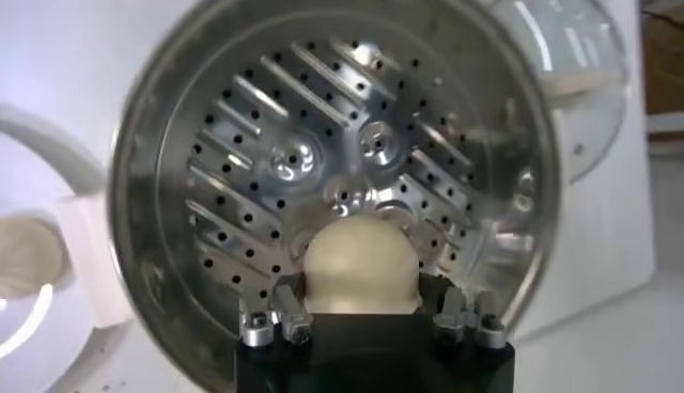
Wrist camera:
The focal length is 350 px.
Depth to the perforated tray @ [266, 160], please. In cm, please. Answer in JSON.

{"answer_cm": 26.4}

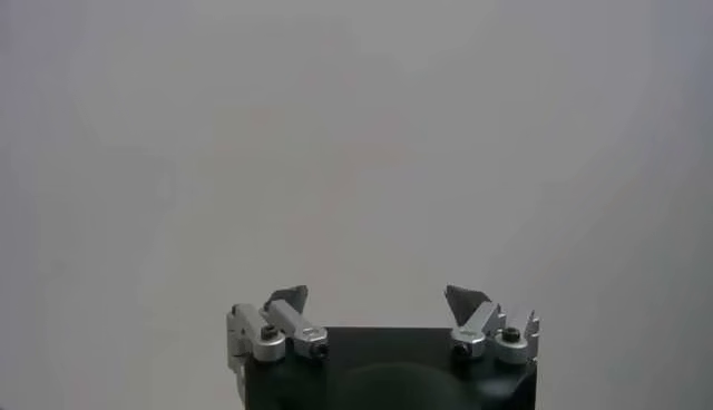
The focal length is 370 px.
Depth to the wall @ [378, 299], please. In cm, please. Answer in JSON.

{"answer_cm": 42.1}

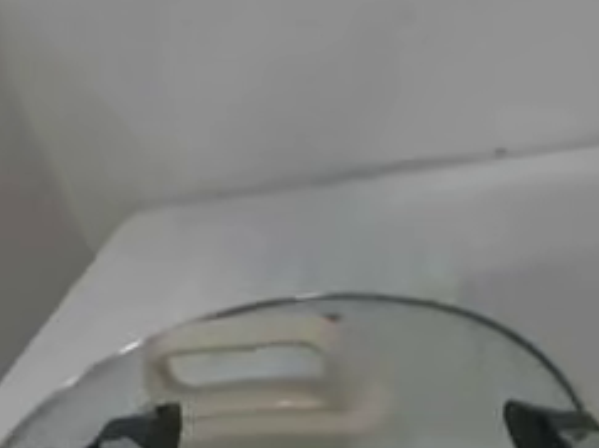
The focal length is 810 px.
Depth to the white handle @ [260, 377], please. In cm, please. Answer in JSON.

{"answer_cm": 34.7}

